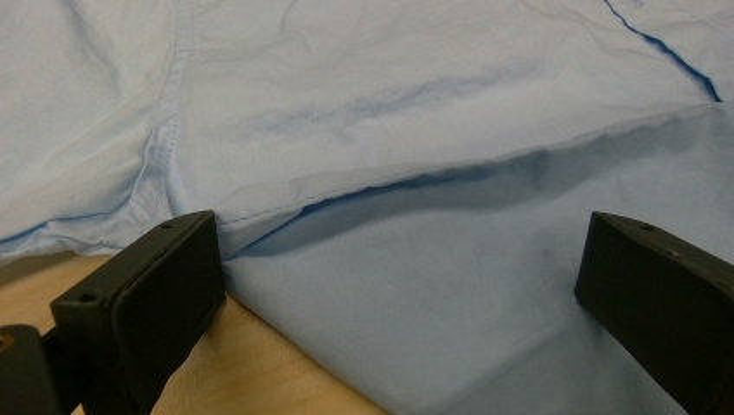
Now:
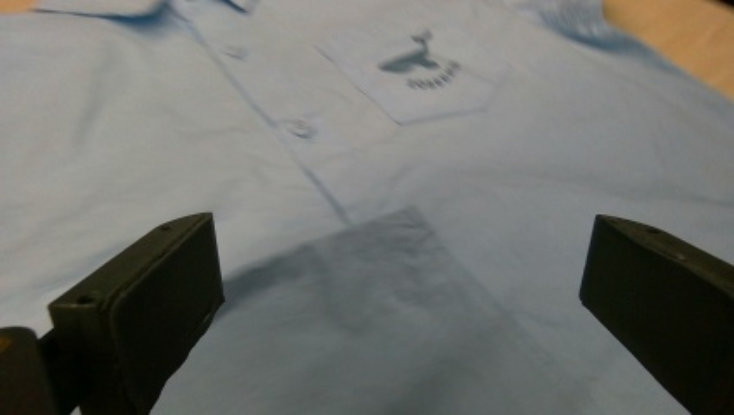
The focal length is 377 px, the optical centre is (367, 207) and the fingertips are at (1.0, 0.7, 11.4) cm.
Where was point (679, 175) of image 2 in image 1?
out of view
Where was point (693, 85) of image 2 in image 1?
out of view
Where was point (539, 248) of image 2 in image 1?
out of view
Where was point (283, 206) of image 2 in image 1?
[624, 71]
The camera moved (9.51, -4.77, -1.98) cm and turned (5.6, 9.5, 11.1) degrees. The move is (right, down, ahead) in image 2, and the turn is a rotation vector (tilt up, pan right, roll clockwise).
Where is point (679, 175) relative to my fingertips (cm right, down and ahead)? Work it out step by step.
Match in image 1: out of view, so can't triangulate
Estimated depth ~ 19.0 cm
Right of the camera ~ 15.9 cm
Down from the camera ~ -1.7 cm
Offset = (right, down, depth) - fingertips = (15.9, -1.7, 19.0) - (1.0, 0.7, 11.4) = (14.9, -2.4, 7.6) cm
Between the fingers? no
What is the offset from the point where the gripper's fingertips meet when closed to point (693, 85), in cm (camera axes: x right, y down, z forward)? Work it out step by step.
Match in image 1: out of view, so can't triangulate
Estimated depth ~ 23.2 cm
Right of the camera ~ 20.3 cm
Down from the camera ~ -7.6 cm
Offset = (right, down, depth) - fingertips = (20.3, -7.6, 23.2) - (1.0, 0.7, 11.4) = (19.3, -8.3, 11.8) cm
Between the fingers? no
